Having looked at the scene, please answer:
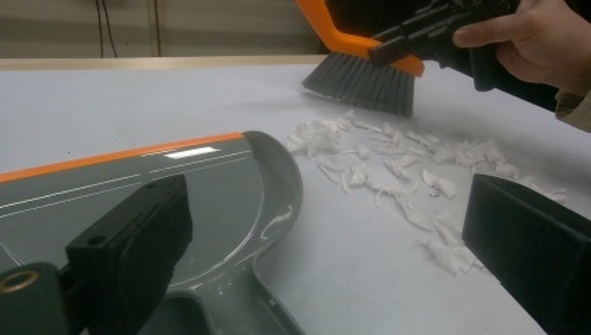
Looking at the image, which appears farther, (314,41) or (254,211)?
(314,41)

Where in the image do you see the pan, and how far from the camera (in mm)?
[209, 203], 203 mm

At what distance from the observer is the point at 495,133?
40.1 centimetres

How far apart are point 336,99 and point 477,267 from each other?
24.7cm

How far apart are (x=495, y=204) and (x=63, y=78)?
0.381 m

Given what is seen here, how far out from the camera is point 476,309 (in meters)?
0.178

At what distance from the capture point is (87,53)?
1.177m

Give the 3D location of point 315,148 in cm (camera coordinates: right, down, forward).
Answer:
(1.9, -1.8, 28.8)

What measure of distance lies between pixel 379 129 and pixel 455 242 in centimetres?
16.3

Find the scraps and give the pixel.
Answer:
(418,189)

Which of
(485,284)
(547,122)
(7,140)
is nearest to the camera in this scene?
(485,284)

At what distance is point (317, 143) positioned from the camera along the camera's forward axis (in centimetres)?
29.3

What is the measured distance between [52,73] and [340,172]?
0.312m

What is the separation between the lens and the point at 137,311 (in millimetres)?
63

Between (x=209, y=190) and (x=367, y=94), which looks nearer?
(x=209, y=190)

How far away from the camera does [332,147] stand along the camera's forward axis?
0.296 metres

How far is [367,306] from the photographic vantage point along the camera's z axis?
16.7 cm

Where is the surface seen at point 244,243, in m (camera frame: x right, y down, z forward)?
(-0.031, 0.046, 0.183)

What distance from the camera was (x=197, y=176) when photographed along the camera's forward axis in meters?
0.221
